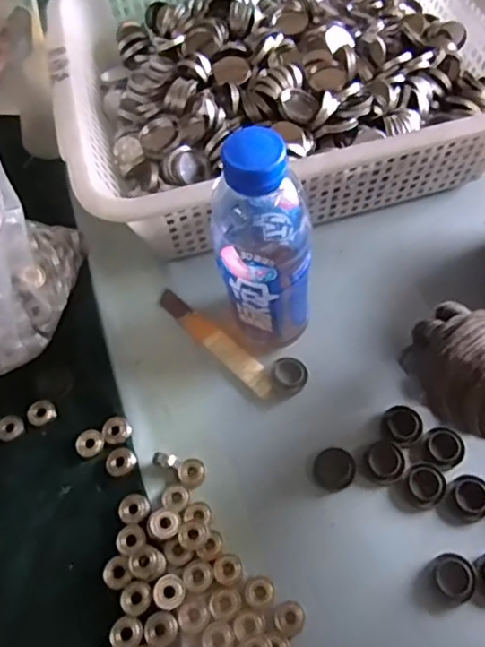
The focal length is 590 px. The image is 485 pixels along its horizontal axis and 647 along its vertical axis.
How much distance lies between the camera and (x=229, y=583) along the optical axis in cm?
42.8

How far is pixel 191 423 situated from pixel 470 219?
0.341 meters

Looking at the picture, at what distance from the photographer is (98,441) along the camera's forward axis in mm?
487

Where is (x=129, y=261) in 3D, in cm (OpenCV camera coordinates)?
(-10.8, -6.0, 57.9)

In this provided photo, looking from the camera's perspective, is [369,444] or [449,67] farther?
[449,67]

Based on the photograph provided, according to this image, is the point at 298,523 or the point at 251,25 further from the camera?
the point at 251,25

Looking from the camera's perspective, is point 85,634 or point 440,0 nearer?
point 85,634

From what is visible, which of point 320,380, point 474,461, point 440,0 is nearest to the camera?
point 474,461

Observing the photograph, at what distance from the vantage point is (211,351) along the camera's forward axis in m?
0.525

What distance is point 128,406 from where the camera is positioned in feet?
1.651

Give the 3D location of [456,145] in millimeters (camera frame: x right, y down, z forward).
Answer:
(188, -156, 505)

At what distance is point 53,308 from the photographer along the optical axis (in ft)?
1.638

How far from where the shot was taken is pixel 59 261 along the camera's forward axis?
0.536m

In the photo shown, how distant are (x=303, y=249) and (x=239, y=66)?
23.7cm

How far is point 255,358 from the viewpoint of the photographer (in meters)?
0.516

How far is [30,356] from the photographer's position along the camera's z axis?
0.492m

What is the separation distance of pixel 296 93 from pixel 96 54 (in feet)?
0.829

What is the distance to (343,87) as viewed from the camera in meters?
0.523

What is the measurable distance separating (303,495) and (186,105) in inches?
14.08

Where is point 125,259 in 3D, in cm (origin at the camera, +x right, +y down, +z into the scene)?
(-11.2, -6.2, 58.1)

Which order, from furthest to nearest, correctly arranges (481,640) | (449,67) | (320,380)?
(449,67), (320,380), (481,640)

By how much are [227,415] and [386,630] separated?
0.194m

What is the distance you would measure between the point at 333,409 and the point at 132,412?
0.166 m
